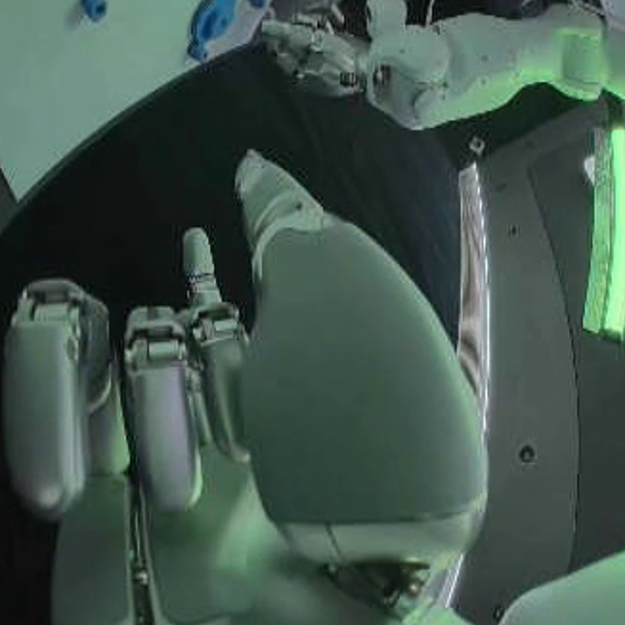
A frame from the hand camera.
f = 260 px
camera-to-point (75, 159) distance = 172 mm
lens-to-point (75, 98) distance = 121 mm
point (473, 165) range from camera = 2226 mm
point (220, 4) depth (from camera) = 178 mm
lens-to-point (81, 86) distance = 119 mm
